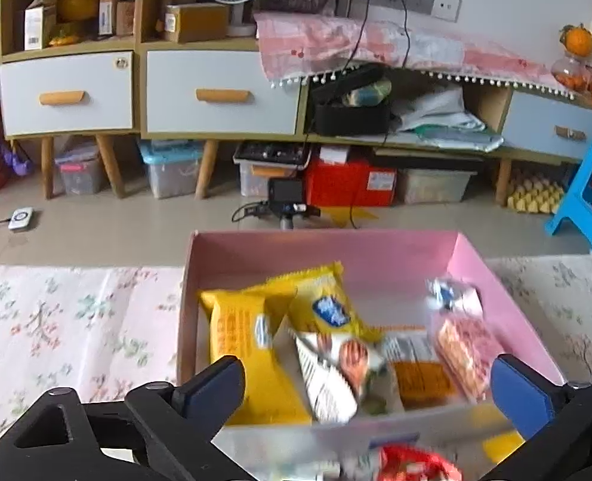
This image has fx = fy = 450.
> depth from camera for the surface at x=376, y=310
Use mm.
Around 378mm.
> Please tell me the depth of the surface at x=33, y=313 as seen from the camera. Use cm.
Close to 33.7cm.
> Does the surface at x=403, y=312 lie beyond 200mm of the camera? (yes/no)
Yes
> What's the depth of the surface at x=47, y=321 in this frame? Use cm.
The surface at x=47, y=321 sits about 33.3cm away.
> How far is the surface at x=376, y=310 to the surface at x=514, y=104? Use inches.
The distance is about 36.5in.
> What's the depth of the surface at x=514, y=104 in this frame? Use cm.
103.5cm or so.
